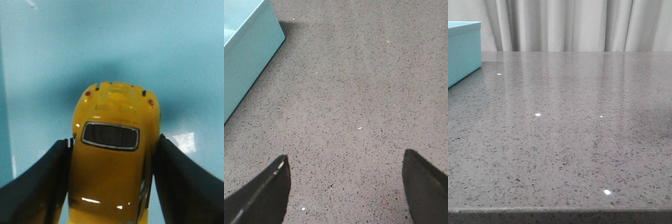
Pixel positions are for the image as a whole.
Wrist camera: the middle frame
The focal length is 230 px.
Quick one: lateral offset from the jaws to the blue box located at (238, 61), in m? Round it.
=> 0.19 m to the left
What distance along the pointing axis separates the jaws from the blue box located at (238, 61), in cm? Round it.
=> roughly 32 cm
